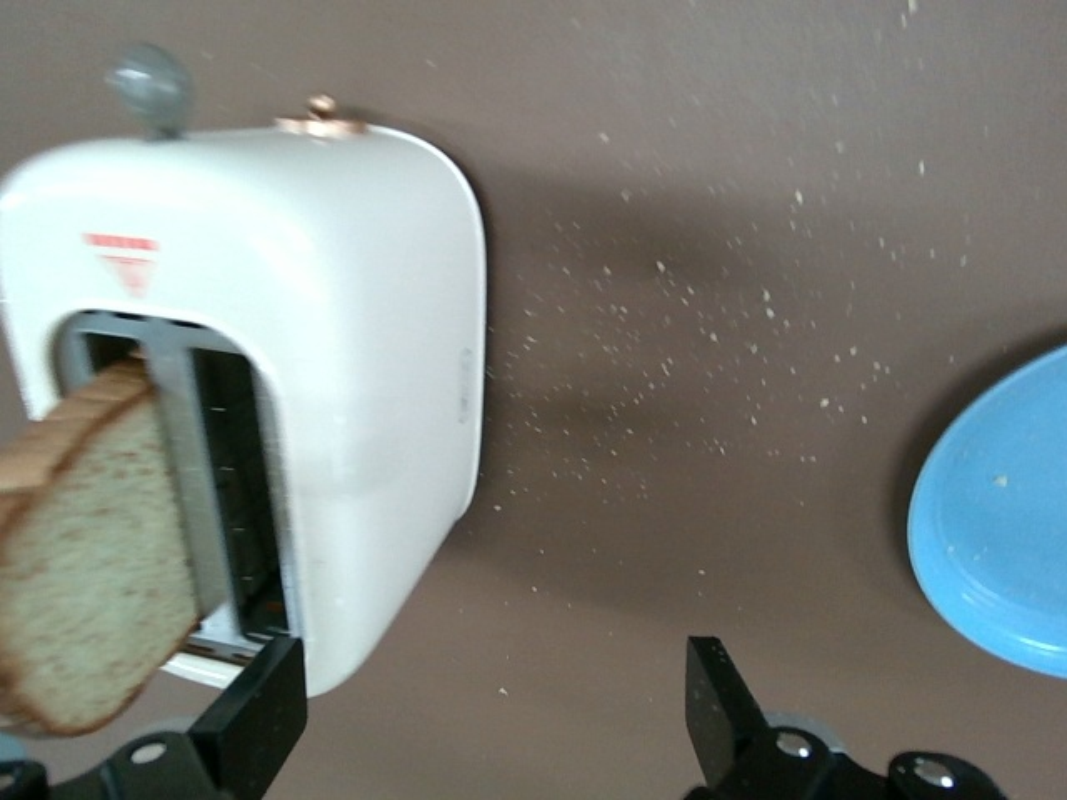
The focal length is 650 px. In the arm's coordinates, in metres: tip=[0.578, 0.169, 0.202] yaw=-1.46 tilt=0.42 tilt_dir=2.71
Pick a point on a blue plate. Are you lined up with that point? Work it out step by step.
Blue plate: pixel (987, 520)
Going straight down, the gripper lands at: (606, 356)
Offset right in the image ≈ 0.203 m
Offset up in the image ≈ -0.075 m
Image right, in the arm's axes = (cos(yaw), sin(yaw)) = (cos(-1.46), sin(-1.46)) = (0.111, -0.994)
Image up, in the arm's axes = (-sin(yaw), cos(yaw)) = (0.994, 0.111)
Move = offset right × image right + offset up × image up = 0.203 × (0.111, -0.994) + (-0.075) × (0.994, 0.111) = (-0.052, -0.210) m
New position = tip + move = (0.578, 0.169) + (-0.052, -0.210) = (0.526, -0.041) m
Distance to move = √((-0.052)² + (-0.210)²) = 0.216 m
Lined up (within 0.02 m)? 0.216 ≥ 0.02, so no
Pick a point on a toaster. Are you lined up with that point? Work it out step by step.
Toaster: pixel (290, 267)
Going straight down, the gripper lands at: (606, 356)
Offset right in the image ≈ -0.075 m
Offset up in the image ≈ 0.083 m
Image right, in the arm's axes = (cos(yaw), sin(yaw)) = (cos(-1.46), sin(-1.46)) = (0.111, -0.994)
Image up, in the arm's axes = (-sin(yaw), cos(yaw)) = (0.994, 0.111)
Move = offset right × image right + offset up × image up = -0.075 × (0.111, -0.994) + 0.083 × (0.994, 0.111) = (0.074, 0.084) m
New position = tip + move = (0.578, 0.169) + (0.074, 0.084) = (0.652, 0.253) m
Distance to move = √(0.074² + 0.084²) = 0.112 m
Lined up (within 0.02 m)? 0.112 ≥ 0.02, so no
